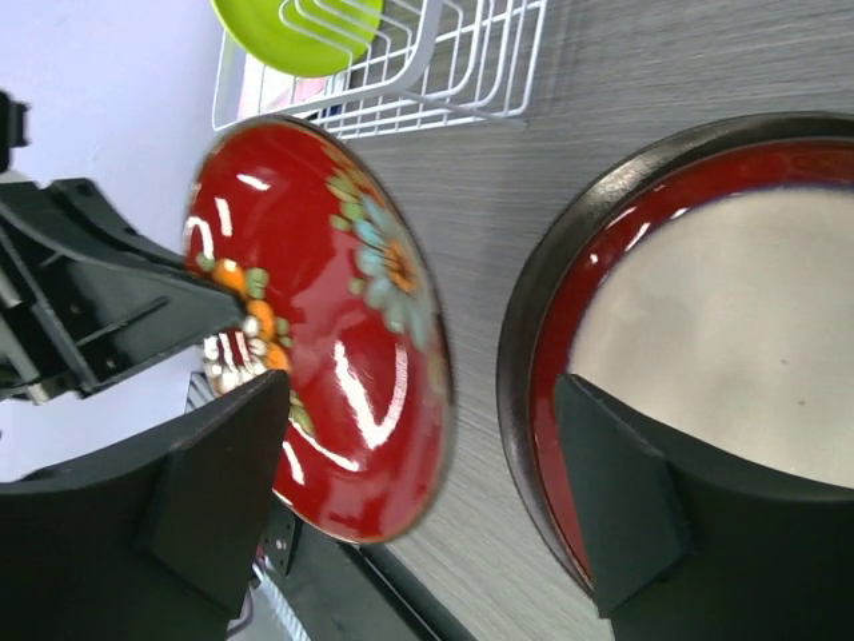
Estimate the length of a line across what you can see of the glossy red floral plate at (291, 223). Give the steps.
Real size: about 14.6 cm
Edge pixels: (286, 119), (357, 541)
Apparent size = sqrt((357 - 286)^2 + (541 - 119)^2) = 428 px
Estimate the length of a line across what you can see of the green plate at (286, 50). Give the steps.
Real size: about 12.0 cm
Edge pixels: (234, 38), (372, 38)
Apparent size = 372 - 234 = 138 px
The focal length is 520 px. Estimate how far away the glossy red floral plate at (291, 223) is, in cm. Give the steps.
Distance = focal length * real size / apparent size = 520 * 14.6 / 428 = 17.7 cm
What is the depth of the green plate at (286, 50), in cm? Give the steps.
Distance = focal length * real size / apparent size = 520 * 12.0 / 138 = 45.2 cm
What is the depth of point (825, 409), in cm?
18.3
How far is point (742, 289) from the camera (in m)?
0.206
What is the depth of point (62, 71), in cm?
62.6
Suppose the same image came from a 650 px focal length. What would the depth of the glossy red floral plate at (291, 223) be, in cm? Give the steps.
Distance = focal length * real size / apparent size = 650 * 14.6 / 428 = 22.2 cm
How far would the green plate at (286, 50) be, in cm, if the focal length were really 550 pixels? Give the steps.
Distance = focal length * real size / apparent size = 550 * 12.0 / 138 = 47.8 cm
